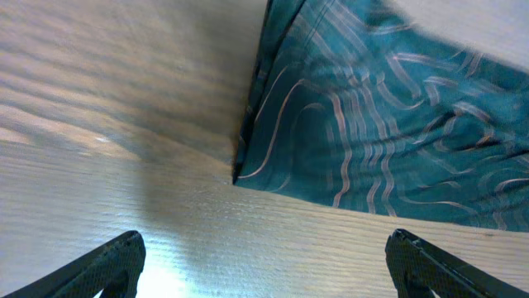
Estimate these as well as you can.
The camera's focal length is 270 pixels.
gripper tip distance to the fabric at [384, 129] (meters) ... 0.152
